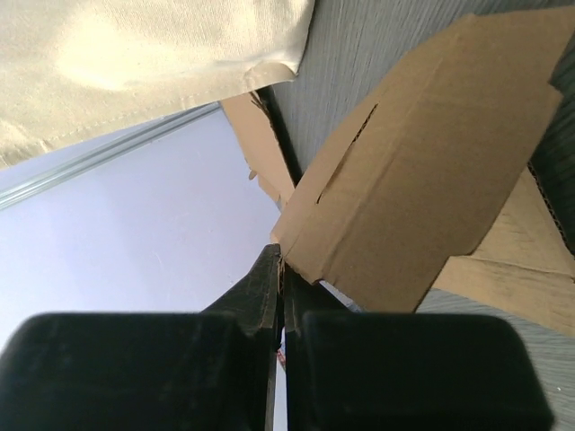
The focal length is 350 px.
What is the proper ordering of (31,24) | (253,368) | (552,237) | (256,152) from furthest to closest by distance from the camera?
(256,152) → (31,24) → (552,237) → (253,368)

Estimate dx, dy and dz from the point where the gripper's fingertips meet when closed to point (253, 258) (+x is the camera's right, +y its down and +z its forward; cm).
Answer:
(-7.7, 8.0, 65.4)

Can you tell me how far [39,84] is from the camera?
0.22 m

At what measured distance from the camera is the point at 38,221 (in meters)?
0.82

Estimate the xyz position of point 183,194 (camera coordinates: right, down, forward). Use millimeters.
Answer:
(-253, -50, 846)

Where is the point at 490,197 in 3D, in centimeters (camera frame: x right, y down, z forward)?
(5.4, -0.5, 9.4)

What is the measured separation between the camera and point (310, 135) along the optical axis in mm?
340

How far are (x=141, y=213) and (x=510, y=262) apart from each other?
811mm

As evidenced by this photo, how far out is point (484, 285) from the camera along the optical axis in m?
0.19

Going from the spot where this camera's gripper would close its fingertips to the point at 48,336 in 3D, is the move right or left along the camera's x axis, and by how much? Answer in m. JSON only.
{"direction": "left", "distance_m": 0.020}

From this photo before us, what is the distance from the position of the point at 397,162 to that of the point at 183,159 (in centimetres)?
83.3

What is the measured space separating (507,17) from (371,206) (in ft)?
0.22

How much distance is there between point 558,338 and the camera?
0.16m

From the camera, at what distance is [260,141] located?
0.56m

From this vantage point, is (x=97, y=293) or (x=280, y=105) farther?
(x=97, y=293)

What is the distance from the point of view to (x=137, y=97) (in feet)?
0.87

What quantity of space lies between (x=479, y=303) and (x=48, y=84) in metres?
0.30

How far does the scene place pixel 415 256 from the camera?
95 mm

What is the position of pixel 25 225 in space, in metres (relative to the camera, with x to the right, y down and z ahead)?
(-0.621, 0.025, 0.820)

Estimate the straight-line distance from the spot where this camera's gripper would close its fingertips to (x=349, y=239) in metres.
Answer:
0.05

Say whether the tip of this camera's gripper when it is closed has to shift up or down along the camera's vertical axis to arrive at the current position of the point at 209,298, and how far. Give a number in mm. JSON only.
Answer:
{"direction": "down", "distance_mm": 167}

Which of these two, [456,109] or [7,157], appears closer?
[456,109]

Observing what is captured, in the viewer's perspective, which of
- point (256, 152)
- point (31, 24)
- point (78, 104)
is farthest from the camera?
point (256, 152)

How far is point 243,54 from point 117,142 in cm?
75.9

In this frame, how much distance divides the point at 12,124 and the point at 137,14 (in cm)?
13.4

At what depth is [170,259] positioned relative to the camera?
2.629 ft

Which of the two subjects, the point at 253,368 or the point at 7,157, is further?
the point at 7,157
